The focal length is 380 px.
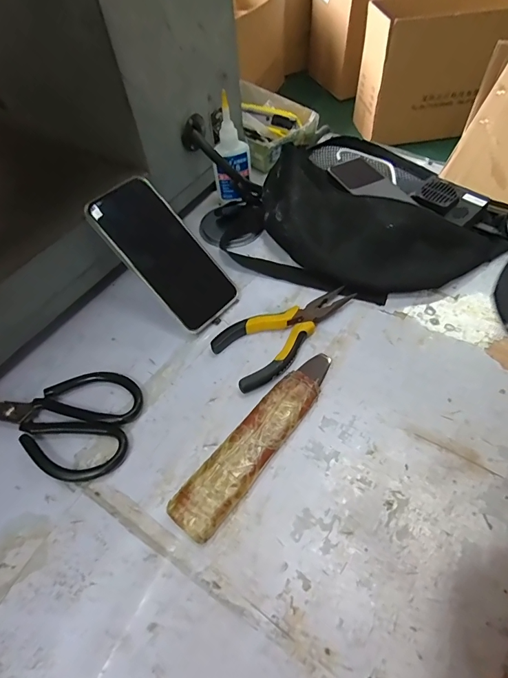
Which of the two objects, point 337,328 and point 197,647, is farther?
point 337,328

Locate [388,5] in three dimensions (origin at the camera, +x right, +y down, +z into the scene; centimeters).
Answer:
(55.2, -136.7, 157.6)

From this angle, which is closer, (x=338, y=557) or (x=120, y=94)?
(x=338, y=557)

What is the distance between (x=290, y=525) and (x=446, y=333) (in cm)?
24.0

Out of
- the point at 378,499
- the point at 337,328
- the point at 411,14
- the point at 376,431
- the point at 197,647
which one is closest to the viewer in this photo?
the point at 197,647

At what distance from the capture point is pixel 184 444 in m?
0.338

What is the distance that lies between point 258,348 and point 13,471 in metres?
0.243

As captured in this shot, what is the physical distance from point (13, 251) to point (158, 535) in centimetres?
29.4

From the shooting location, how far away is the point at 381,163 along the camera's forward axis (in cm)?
52.7

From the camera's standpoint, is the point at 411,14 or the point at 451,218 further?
the point at 411,14

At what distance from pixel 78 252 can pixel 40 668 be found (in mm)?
339

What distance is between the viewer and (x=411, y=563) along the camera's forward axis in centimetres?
27.5

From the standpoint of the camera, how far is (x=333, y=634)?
256 millimetres

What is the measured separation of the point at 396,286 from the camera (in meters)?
0.417

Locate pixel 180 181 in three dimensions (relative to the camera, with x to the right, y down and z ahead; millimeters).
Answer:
(-92, -196, 479)

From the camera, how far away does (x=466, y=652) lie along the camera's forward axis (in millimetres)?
246

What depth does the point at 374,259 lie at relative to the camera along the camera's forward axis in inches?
16.42

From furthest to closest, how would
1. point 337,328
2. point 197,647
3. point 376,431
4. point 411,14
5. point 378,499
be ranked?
point 411,14 > point 337,328 > point 376,431 > point 378,499 > point 197,647

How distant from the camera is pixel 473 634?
25.1cm

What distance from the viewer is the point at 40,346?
0.415 meters

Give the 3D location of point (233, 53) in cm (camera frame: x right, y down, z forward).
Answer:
(-2.5, -34.0, 45.8)

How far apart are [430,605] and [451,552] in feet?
0.128

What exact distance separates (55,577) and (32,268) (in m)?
0.268
